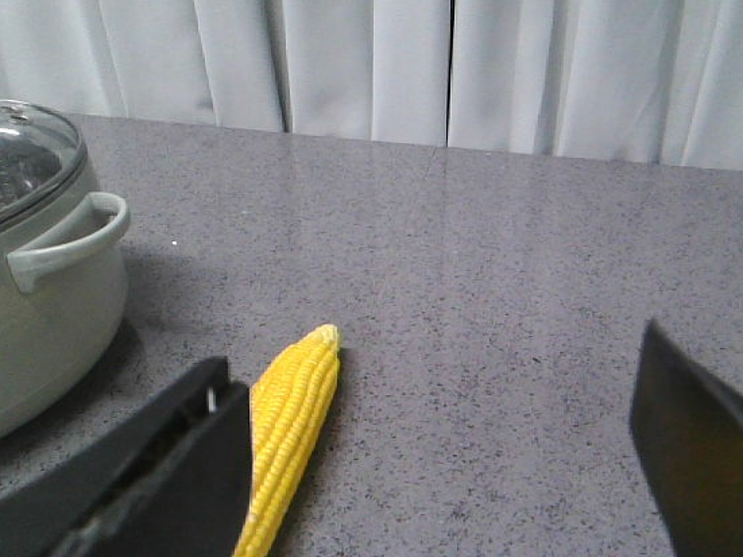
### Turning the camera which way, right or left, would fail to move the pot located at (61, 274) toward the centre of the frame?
right

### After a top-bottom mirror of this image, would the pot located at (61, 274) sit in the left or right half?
left

